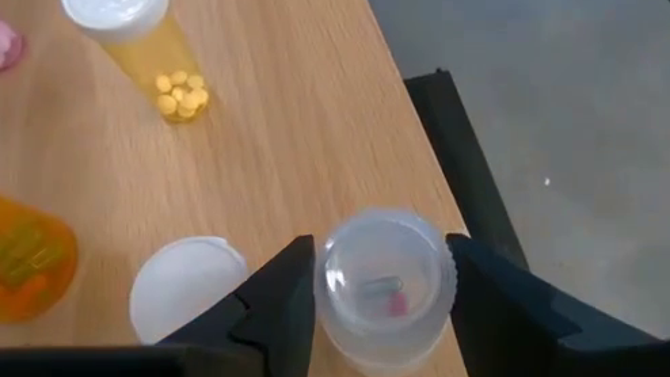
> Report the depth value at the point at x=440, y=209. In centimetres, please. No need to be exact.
16 centimetres
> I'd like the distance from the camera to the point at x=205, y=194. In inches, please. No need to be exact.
6 inches
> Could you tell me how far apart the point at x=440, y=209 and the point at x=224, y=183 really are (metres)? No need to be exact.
0.08 metres
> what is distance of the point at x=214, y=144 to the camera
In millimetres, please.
168 millimetres
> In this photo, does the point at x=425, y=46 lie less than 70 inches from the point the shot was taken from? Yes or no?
yes
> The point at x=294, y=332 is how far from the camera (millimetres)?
78 millimetres
